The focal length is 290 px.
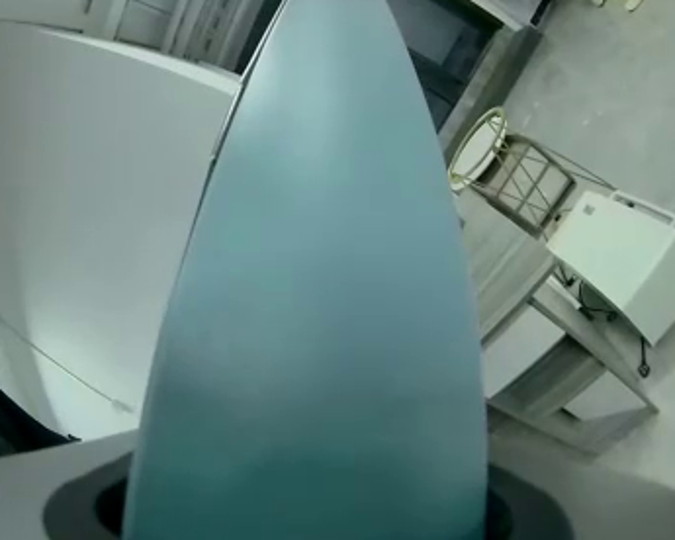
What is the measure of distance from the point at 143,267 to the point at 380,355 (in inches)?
48.57

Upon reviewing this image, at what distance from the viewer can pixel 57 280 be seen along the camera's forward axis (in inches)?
44.53

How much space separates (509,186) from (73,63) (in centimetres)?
192.1

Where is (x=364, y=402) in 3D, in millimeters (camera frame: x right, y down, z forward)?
(7, 32, 68)

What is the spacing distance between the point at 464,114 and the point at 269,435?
3657mm

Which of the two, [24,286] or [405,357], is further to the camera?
[24,286]

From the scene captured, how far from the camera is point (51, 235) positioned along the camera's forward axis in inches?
39.63

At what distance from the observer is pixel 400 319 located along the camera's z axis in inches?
3.05

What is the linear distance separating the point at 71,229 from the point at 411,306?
4.884 feet

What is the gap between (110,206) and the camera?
920mm

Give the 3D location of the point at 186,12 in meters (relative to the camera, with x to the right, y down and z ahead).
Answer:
(-1.168, -2.158, 1.808)

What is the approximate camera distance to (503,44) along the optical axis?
2.529m

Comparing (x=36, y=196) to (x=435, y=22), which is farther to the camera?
(x=435, y=22)

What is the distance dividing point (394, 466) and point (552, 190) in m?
1.730

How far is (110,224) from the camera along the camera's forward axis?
954 mm

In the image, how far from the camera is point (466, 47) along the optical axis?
2.668 meters

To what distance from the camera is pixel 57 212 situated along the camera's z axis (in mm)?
950

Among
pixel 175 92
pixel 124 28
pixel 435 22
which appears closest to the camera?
pixel 175 92

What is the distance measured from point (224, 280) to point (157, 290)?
4.034 ft

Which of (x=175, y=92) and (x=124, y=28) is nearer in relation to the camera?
(x=175, y=92)

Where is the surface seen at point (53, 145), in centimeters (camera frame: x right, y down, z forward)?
(-110.7, -51.5, 81.7)

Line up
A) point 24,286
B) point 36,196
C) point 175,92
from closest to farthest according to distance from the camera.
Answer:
point 175,92 < point 36,196 < point 24,286

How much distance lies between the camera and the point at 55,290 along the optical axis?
1.163 metres
